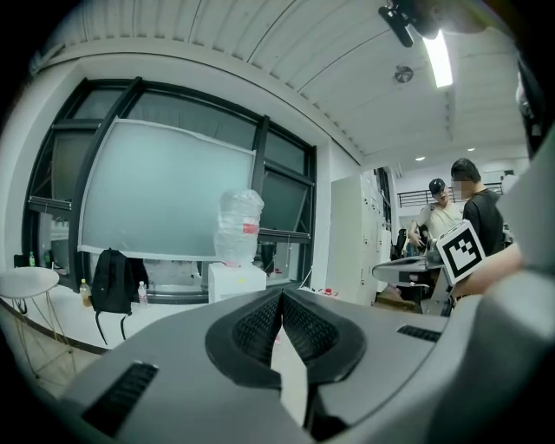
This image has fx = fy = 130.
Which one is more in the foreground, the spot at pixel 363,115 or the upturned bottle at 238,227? The upturned bottle at 238,227 is nearer.
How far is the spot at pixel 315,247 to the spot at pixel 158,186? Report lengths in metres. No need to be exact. They're about 1.88m apart.
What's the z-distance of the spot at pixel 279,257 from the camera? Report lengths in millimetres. The depth is 1809mm.
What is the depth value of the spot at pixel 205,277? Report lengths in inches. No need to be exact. About 44in.
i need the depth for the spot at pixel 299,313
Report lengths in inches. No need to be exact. Approximately 3in.
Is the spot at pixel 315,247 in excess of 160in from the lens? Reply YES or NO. NO
